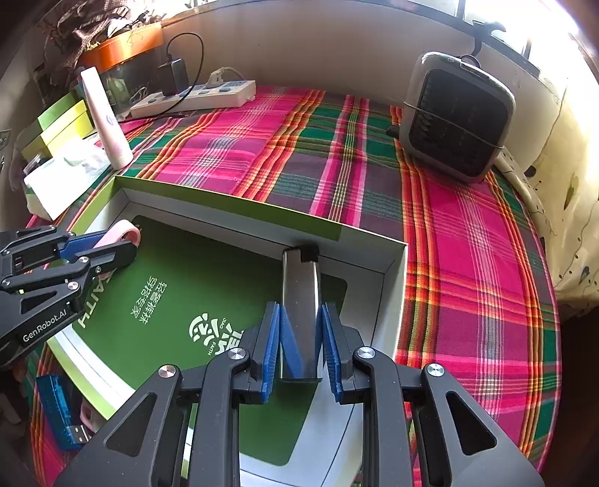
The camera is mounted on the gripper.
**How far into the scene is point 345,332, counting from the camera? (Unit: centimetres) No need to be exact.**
It's 9 cm away.

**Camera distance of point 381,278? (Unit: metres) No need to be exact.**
Maybe 0.14 m.

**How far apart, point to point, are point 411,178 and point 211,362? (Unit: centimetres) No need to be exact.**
My estimate is 23 cm.

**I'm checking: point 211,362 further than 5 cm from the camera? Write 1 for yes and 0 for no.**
1

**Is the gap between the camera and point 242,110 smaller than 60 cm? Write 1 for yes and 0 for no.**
1

